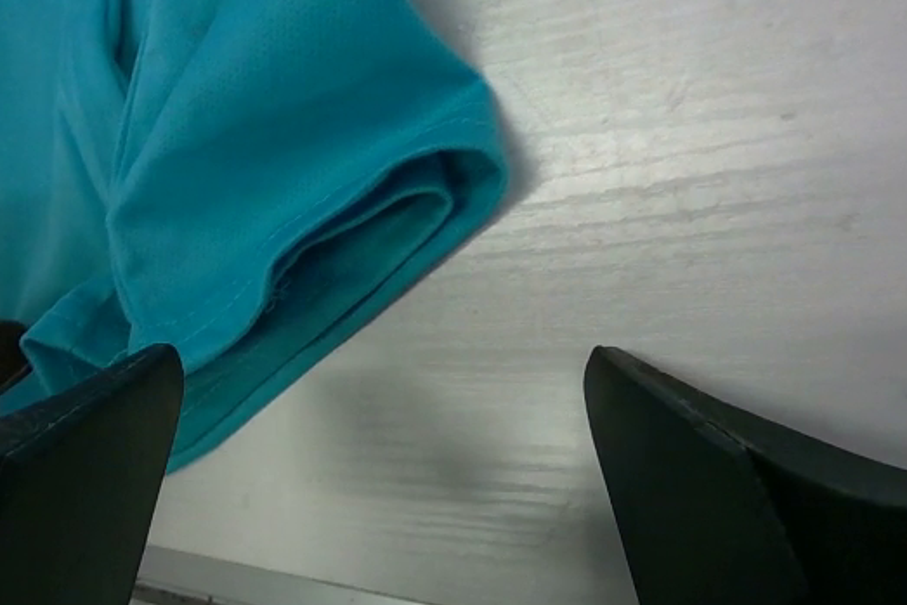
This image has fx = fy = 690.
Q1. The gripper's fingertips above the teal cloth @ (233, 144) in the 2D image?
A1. no

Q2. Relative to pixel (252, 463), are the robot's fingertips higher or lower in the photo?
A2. higher

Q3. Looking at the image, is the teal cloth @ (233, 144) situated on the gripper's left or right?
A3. left

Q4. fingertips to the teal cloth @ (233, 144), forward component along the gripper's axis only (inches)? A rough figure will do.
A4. 2

